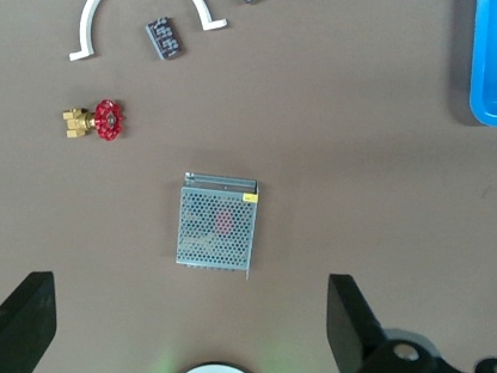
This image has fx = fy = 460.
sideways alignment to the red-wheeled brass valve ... Left 133 mm
